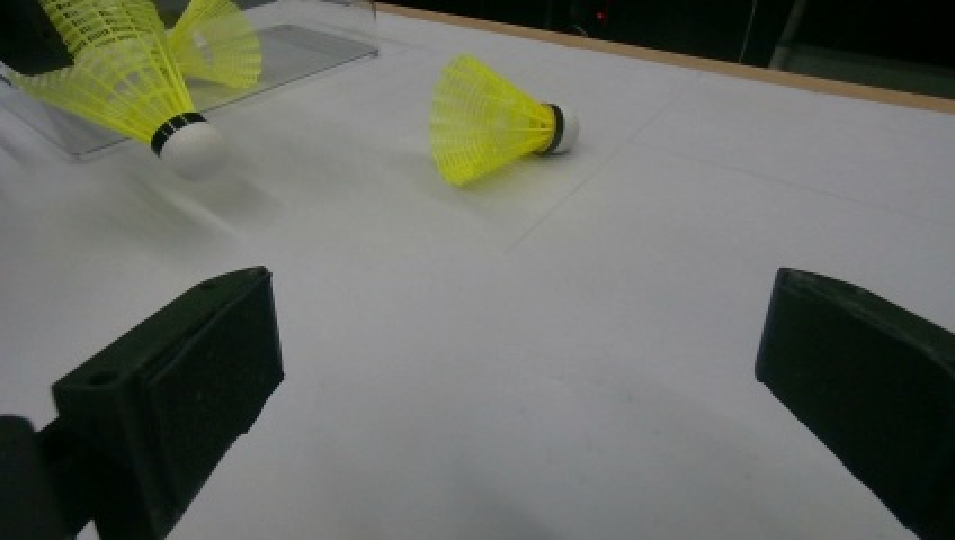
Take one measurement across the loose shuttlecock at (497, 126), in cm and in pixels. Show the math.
Actual span: about 5.7 cm
Edge pixels: (464, 186), (519, 88)
Span in pixels = sqrt((519 - 464)^2 + (186 - 88)^2) = 112 px
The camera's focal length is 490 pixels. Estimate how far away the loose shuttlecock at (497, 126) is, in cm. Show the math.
Distance = focal length * actual span / span in pixels = 490 * 5.7 / 112 = 24.9 cm
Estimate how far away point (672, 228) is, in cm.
23.1
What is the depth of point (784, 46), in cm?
131.5
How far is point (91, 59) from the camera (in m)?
0.20
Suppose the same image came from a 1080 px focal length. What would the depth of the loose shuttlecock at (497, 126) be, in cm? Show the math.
Distance = focal length * actual span / span in pixels = 1080 * 5.7 / 112 = 55.0 cm
